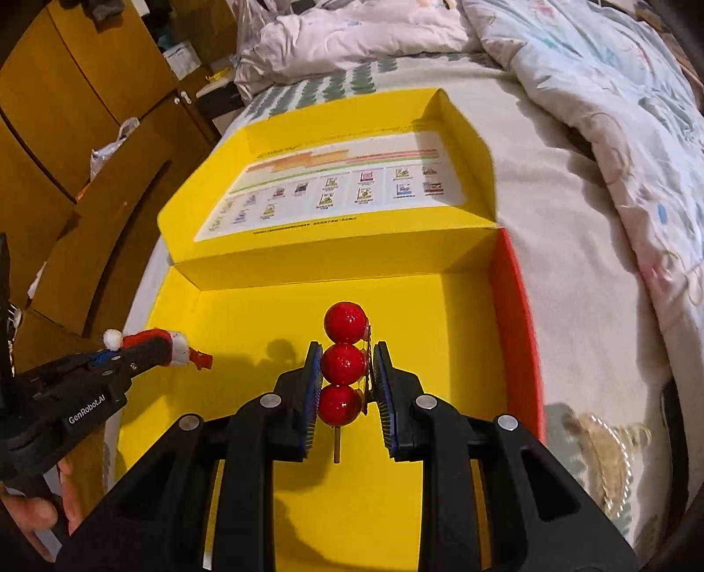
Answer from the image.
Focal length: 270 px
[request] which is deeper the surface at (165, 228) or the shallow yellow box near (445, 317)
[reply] the surface at (165, 228)
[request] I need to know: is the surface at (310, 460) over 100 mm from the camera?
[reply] yes
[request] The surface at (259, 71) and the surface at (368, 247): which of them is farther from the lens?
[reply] the surface at (259, 71)
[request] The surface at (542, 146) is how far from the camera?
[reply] 257 mm
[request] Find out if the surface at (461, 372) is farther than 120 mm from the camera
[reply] yes
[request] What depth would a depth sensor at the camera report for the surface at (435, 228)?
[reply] 189 mm
